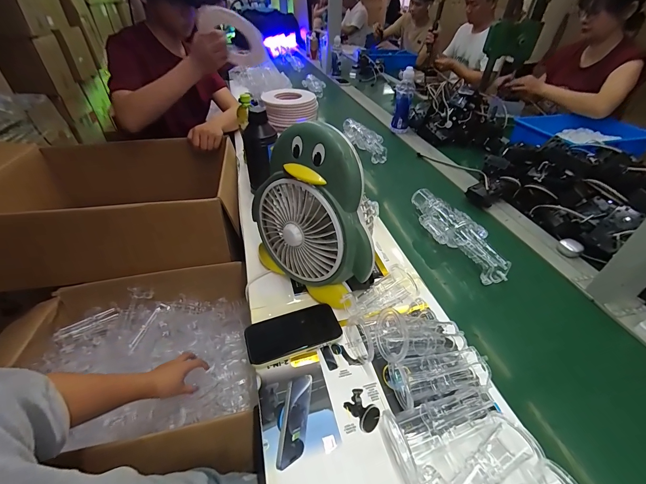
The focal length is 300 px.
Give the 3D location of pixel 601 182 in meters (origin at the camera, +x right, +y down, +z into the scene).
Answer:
(0.630, -0.135, 0.679)

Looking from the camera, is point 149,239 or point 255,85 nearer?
point 149,239

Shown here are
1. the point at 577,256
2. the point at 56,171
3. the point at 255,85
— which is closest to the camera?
the point at 577,256

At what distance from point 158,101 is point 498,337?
1124 mm

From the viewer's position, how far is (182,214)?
745mm

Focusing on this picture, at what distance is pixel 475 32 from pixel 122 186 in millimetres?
2102

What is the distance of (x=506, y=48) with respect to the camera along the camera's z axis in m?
1.162

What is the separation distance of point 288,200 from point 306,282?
0.154m

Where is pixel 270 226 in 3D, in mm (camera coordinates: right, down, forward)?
(-96, -29, 550)

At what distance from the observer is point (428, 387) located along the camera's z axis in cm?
41.2

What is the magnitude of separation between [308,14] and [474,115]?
1.869 metres

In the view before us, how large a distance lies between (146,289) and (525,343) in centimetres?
87.8

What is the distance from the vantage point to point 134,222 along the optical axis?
0.733m

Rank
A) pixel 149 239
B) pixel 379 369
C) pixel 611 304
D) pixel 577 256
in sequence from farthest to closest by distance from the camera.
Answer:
pixel 149 239 → pixel 577 256 → pixel 611 304 → pixel 379 369

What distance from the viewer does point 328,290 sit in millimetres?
540

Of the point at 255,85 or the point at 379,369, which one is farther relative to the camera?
the point at 255,85

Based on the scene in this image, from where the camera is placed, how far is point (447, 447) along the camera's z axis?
353mm

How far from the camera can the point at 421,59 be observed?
7.189 feet

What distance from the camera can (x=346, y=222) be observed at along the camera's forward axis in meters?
0.459

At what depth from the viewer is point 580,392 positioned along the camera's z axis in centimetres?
49.8

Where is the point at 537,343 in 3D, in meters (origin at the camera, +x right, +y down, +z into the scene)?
(0.403, 0.190, 0.564)

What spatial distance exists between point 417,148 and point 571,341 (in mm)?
852

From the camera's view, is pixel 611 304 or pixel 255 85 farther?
pixel 255 85
